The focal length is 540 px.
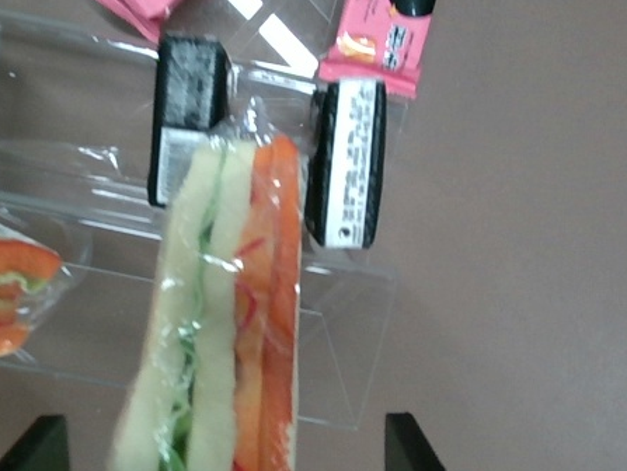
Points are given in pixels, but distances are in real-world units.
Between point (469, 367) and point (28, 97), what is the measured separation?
1.219 feet

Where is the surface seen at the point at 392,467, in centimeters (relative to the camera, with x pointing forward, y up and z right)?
(13.2, -5.6, 1.9)

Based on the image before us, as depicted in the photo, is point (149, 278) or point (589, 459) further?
point (589, 459)

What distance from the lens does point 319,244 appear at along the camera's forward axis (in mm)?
247

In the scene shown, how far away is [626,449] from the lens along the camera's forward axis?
0.449 metres

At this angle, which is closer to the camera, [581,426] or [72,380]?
[72,380]

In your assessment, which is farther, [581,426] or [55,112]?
[581,426]

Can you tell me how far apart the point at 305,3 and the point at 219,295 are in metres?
0.250

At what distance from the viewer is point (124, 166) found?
0.362 metres

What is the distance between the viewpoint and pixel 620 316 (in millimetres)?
426

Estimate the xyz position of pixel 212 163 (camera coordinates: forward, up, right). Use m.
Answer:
(0.206, 0.028, -0.039)

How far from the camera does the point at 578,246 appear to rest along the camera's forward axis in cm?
41.1

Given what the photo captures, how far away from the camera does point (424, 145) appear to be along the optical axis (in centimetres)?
38.4

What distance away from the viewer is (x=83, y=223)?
1.202 ft

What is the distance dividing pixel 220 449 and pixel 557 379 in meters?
0.353

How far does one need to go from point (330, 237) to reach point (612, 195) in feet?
0.870

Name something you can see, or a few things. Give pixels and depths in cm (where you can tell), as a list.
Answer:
- sandwich [219, 360]: 16.6 cm
- acrylic rack [93, 177]

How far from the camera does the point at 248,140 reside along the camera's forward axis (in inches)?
8.47
